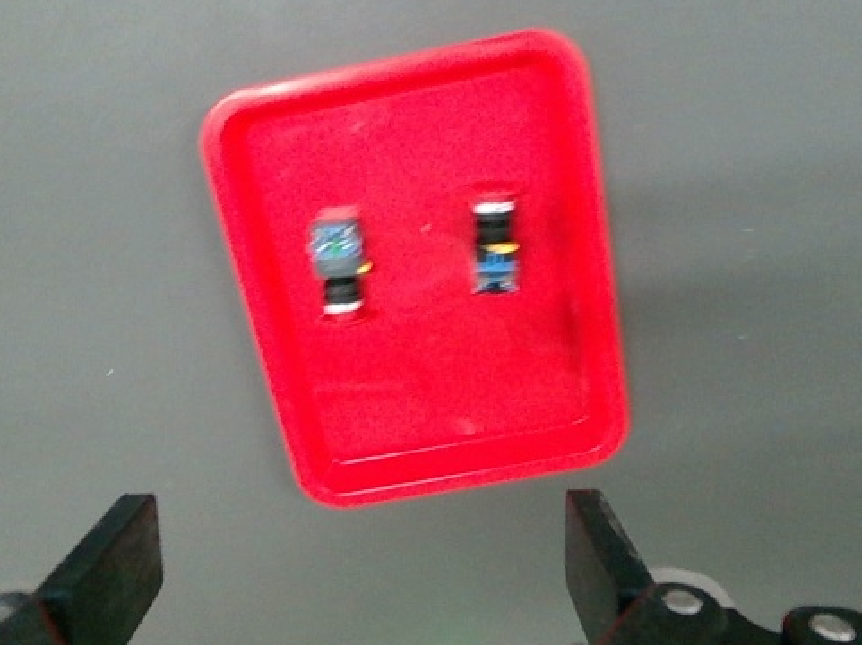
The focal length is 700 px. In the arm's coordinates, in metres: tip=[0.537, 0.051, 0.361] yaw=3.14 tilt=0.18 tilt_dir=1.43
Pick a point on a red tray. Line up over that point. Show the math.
Red tray: at (420, 140)
Going straight down, the gripper lands at: (406, 228)
Gap right in the image ~ 0.012 m
Gap up in the image ~ 0.065 m
Image right, in the arm's axes = (cos(yaw), sin(yaw)) = (cos(3.14), sin(3.14)) = (-1.000, 0.002)
Image up, in the arm's axes = (-sin(yaw), cos(yaw)) = (-0.002, -1.000)
Move = gap right * image right + gap up * image up = 0.012 * (-1.000, 0.002) + 0.065 * (-0.002, -1.000) = (-0.012, -0.065) m
Goal = tip + move = (0.537, 0.051) + (-0.012, -0.065) = (0.525, -0.014) m
Distance to move = sqrt((-0.012)**2 + (-0.065)**2) = 0.066 m
Lined up before moving (within 0.02 m)? 0.066 >= 0.02, so no
